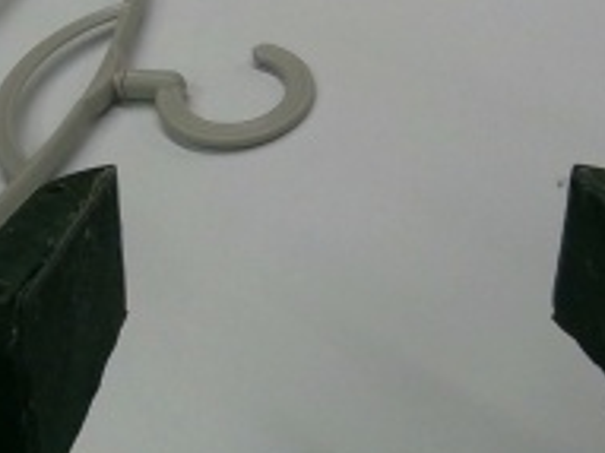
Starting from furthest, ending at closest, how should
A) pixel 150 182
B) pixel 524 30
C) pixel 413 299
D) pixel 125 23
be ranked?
pixel 125 23 > pixel 524 30 > pixel 150 182 > pixel 413 299

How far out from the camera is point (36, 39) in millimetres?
329

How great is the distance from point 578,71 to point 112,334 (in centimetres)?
22.9

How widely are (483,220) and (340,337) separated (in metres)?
0.063

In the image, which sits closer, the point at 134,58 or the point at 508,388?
the point at 508,388

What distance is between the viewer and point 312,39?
0.992ft

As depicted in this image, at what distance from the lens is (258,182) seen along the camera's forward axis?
0.809 feet

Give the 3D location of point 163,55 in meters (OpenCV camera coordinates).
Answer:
(-0.064, -0.079, 0.307)

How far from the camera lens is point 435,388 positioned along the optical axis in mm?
189

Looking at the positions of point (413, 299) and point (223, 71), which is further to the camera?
point (223, 71)

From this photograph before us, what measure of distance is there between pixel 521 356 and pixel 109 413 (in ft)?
0.374

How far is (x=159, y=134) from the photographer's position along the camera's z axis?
27.0 cm

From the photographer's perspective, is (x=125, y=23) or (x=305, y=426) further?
(x=125, y=23)

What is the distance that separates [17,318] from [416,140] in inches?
7.94

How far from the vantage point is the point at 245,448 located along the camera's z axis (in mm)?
183

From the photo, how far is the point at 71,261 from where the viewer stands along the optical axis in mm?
82

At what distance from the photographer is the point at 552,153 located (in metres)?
0.241

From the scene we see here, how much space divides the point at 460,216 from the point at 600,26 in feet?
0.409

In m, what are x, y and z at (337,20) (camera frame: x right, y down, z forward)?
(0.016, -0.095, 0.310)

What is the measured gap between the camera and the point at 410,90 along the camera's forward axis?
0.272 metres

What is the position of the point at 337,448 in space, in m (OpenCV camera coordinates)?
(0.009, 0.056, 0.181)

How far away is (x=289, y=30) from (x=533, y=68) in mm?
108

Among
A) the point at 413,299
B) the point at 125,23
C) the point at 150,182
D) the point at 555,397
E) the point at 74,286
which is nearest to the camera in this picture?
the point at 74,286
